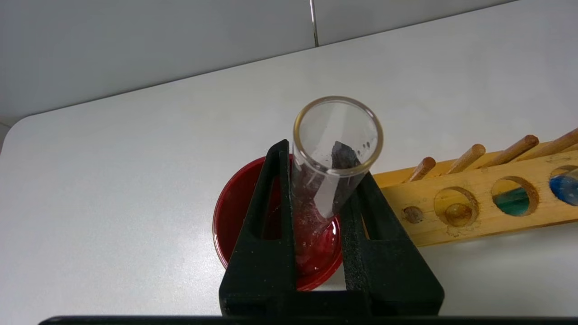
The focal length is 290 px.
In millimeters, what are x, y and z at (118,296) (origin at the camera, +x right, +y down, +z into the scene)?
(-155, 126, 267)

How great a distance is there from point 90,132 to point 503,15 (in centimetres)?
47.0

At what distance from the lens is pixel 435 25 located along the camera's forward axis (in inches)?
12.00

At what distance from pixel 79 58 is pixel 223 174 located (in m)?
0.19

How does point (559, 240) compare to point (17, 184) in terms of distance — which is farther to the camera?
point (17, 184)

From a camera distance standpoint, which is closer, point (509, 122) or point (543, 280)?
point (543, 280)

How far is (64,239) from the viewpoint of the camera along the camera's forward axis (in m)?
0.30

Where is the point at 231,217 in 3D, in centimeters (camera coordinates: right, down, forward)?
(-3.6, 3.8, 19.2)

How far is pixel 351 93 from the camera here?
0.965 feet

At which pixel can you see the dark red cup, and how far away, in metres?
(235, 217), 0.196 metres

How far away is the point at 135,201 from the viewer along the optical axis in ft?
0.98

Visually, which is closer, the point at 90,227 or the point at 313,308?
the point at 313,308

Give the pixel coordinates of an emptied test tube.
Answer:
(336, 149)

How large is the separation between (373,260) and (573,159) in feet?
0.51

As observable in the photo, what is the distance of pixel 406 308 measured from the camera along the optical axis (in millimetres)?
66

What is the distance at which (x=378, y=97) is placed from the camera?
0.29 m

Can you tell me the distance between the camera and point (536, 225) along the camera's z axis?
0.486 ft

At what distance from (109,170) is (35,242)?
10.3cm

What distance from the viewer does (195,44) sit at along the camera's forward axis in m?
0.30
